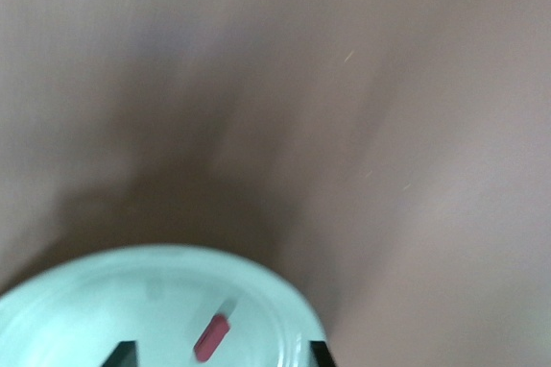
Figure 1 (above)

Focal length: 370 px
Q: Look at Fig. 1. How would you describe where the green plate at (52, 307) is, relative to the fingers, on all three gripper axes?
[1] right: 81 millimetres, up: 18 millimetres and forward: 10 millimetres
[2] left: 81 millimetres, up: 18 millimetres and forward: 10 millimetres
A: [2] left: 81 millimetres, up: 18 millimetres and forward: 10 millimetres
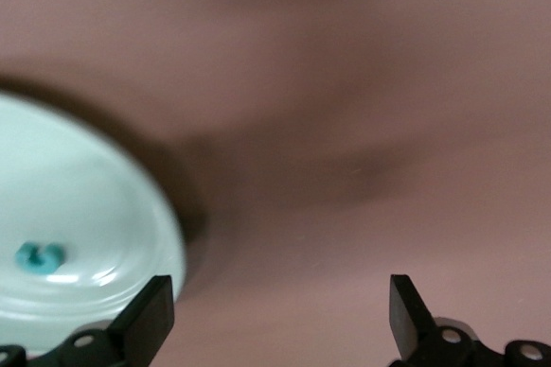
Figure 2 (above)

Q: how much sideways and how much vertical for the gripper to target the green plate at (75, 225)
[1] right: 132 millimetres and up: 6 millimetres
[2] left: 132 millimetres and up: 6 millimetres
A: [2] left: 132 millimetres and up: 6 millimetres
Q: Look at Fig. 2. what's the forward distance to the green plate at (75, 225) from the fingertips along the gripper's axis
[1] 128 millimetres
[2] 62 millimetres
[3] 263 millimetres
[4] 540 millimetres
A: [2] 62 millimetres
